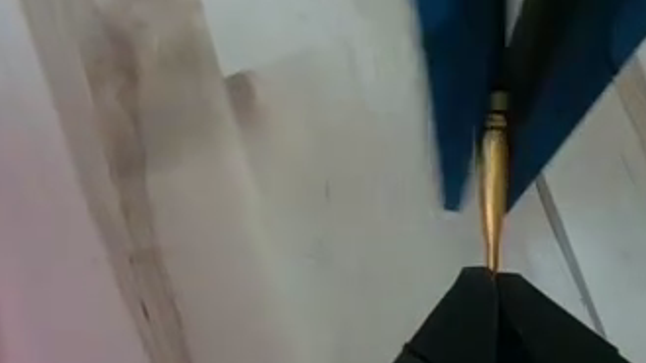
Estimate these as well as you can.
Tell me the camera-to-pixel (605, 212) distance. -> about 18.7 cm
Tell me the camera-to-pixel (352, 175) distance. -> about 20.5 cm
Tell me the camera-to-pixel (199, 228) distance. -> about 21.1 cm
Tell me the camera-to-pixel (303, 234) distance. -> about 20.4 cm
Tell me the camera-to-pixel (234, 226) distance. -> about 20.9 cm
